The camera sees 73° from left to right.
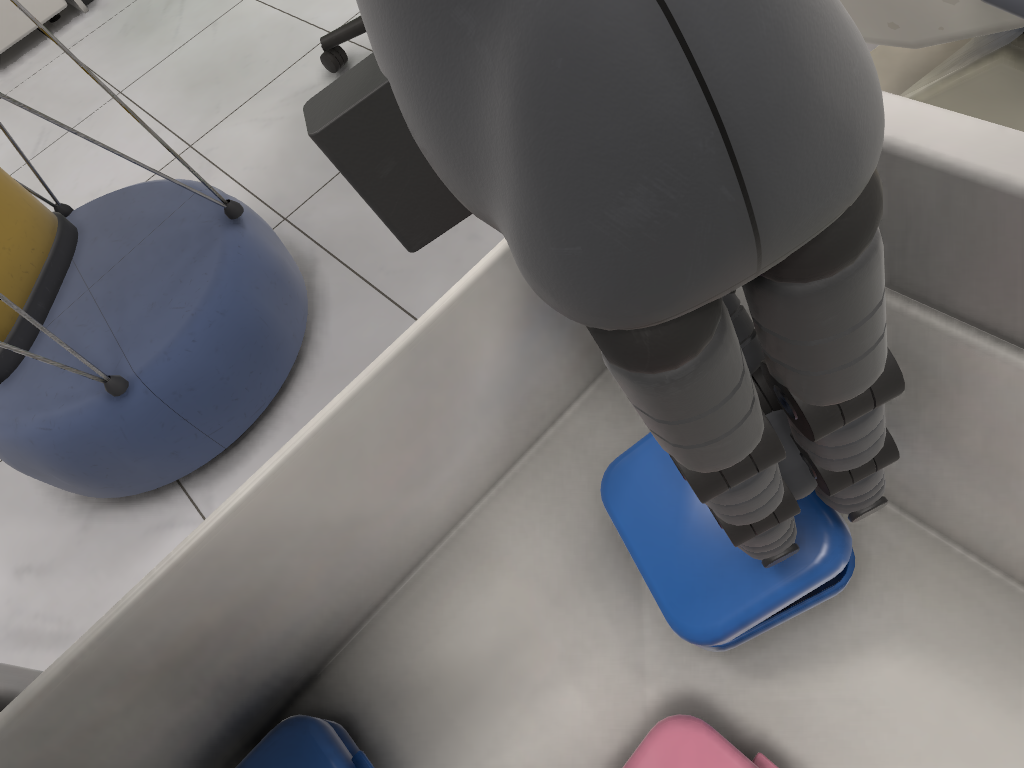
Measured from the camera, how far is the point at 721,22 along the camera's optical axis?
0.077 metres

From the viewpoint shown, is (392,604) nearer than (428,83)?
No

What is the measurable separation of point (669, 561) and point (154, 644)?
17.5 centimetres

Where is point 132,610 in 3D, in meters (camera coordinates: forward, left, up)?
(0.207, 0.115, -0.068)

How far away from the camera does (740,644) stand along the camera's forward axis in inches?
10.01

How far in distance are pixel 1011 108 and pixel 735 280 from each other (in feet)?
2.881

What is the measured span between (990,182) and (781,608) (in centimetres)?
14.7

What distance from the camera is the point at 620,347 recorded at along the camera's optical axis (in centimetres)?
11.7

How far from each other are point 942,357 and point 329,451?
18.7 centimetres

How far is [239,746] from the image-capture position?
0.287 m

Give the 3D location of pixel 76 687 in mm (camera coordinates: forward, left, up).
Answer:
(208, 132, -92)

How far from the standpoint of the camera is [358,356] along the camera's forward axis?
1.114 m

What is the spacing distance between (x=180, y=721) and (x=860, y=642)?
24.9cm

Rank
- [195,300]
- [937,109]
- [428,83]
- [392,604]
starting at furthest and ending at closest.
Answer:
[195,300] > [392,604] > [937,109] > [428,83]

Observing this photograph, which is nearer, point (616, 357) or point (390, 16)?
point (390, 16)

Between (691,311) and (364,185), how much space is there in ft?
0.205

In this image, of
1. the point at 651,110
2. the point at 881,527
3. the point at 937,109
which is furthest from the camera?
the point at 881,527

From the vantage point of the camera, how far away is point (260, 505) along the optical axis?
22.1cm

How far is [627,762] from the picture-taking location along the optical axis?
0.743 ft

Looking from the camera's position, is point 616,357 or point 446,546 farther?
point 446,546

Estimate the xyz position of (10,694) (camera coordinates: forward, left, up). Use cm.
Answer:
(23.4, 17.1, -10.6)

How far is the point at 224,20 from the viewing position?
1.881 metres

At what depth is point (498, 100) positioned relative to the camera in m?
0.092
